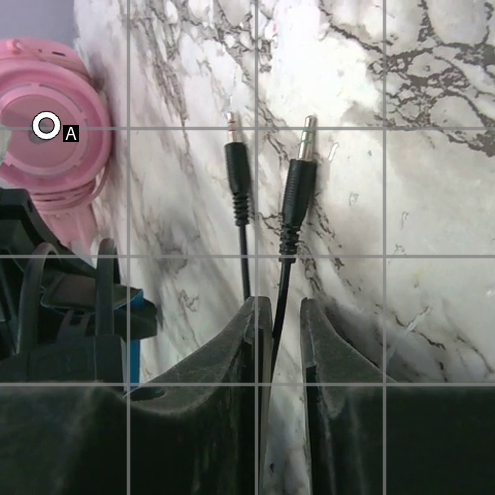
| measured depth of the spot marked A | 0.34 meters |
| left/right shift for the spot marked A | left by 0.19 meters |
